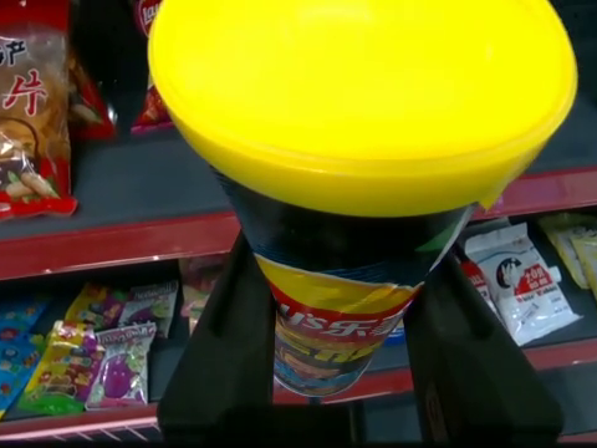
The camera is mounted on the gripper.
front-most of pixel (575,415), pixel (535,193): Pixel (535,193)
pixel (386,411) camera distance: 39.6in
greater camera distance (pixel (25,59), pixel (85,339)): Pixel (85,339)
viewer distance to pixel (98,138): 20.1in
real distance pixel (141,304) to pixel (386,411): 25.6in
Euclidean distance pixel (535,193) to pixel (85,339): 29.6in
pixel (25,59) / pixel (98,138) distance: 4.4in
